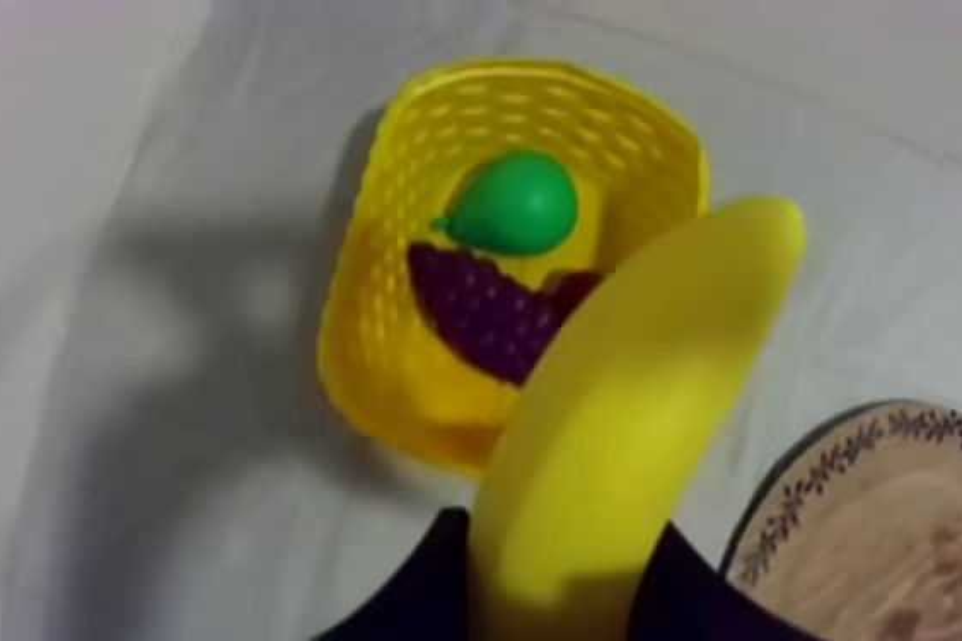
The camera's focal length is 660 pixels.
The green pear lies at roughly 414 millimeters from the camera.
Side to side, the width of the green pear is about 72 millimeters.
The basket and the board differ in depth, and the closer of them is the basket.
